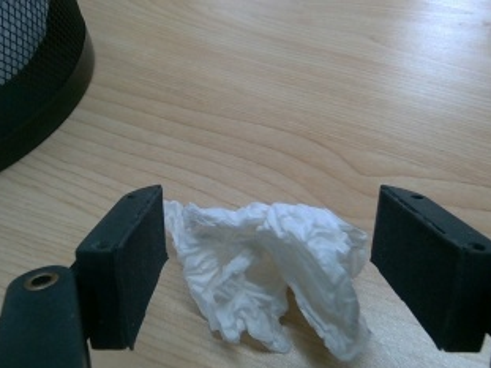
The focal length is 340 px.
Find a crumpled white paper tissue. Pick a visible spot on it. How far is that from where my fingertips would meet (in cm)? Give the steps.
Where the fingertips would meet: at (266, 209), depth ≈ 11.2 cm
Crumpled white paper tissue: at (272, 264), depth ≈ 11.1 cm
Ahead = object depth − fingertip depth = 11.1 − 11.2 = -0.1 cm
Right of the fingertips ≈ 0.2 cm
Down from the fingertips ≈ 1.8 cm
Total distance = √(ahead² + right² + down²) = √((-0.1)² + 0.2² + 1.8²) = 1.8 cm
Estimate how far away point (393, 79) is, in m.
0.194
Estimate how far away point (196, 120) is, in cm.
18.5
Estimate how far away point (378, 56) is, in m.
0.207
